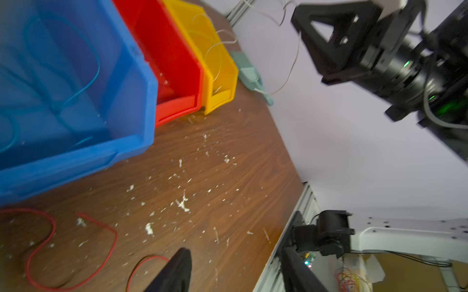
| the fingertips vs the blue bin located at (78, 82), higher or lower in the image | Lower. |
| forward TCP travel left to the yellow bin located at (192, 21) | 15.1 inches. |
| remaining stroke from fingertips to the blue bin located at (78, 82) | 6.4 inches. |
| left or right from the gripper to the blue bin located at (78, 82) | Left. |
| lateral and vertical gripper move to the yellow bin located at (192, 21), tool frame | Left 3.6 inches, then up 7.0 inches. |
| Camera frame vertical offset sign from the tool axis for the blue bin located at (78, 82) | Up. |
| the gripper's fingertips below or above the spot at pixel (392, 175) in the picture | Below. |
